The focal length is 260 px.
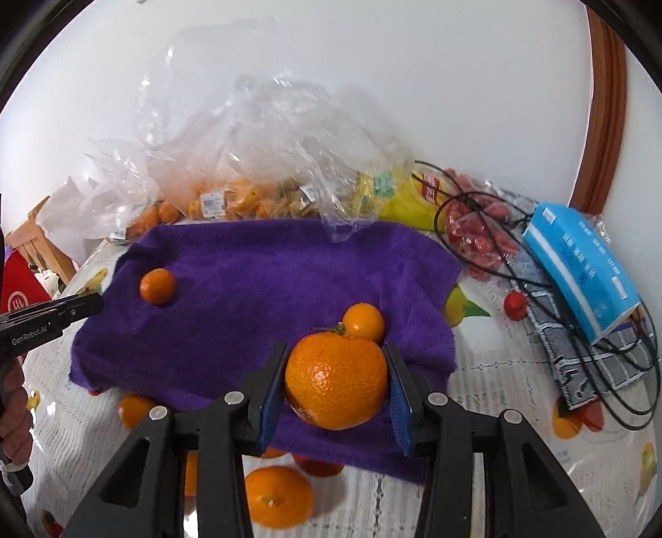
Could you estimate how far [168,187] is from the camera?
0.952ft

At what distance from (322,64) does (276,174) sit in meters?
0.190

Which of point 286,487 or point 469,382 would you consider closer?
point 286,487

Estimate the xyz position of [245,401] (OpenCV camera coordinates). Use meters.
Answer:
(-0.028, 0.042, 0.072)

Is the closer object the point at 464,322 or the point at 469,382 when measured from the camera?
the point at 469,382

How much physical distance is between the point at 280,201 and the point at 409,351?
0.260 meters

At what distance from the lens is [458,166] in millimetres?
372

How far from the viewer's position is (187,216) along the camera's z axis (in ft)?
1.251

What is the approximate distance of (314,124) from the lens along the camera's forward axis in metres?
0.300

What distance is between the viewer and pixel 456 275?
0.231 m

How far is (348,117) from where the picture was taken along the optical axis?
34.3 centimetres

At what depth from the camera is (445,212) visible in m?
0.283

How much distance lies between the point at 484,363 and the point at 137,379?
27.3cm

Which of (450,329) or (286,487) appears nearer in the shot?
(286,487)

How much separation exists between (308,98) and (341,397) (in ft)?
1.231

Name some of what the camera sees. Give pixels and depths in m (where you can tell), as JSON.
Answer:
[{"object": "blue tissue pack", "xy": [579, 258]}, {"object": "small mandarin", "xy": [364, 322], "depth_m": 0.182}, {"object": "large orange", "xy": [336, 383], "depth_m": 0.085}]

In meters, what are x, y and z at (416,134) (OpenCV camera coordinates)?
(0.131, -0.211, 0.351)

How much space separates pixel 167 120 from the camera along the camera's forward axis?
14.31 inches
